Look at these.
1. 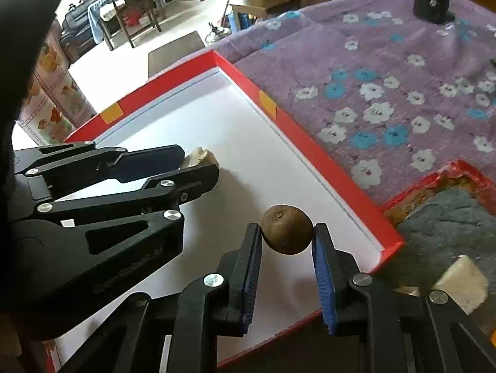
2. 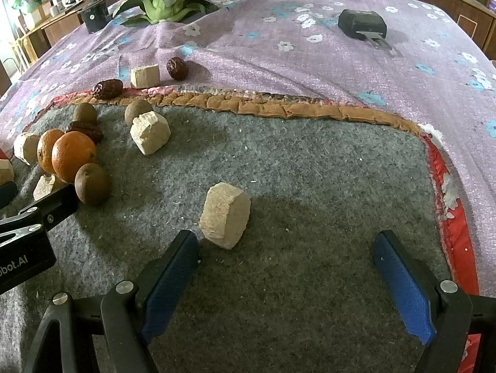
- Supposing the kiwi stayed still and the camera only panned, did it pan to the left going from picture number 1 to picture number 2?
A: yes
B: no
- B
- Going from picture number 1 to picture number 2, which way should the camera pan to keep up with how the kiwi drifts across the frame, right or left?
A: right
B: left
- B
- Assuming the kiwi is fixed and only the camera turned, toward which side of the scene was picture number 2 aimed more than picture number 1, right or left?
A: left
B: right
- B
